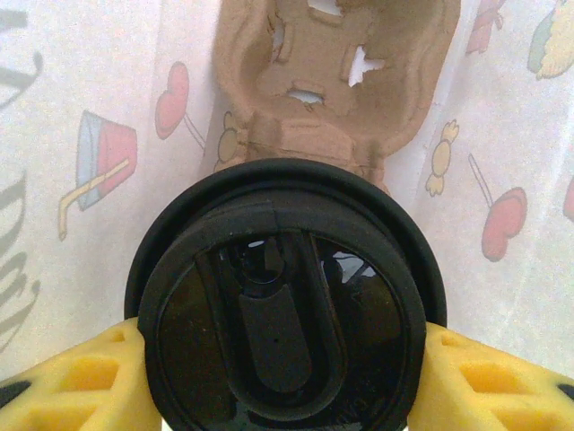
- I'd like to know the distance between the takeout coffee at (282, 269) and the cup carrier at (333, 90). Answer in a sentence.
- They're about 13.5 centimetres apart.
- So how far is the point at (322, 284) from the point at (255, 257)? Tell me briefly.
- Somewhere around 1.6 centimetres.
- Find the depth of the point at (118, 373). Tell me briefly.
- 6.8 centimetres.
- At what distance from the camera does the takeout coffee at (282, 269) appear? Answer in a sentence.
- That's 7.9 centimetres.
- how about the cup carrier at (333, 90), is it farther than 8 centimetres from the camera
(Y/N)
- Y
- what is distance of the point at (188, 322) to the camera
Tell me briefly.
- 7.9 centimetres from the camera.
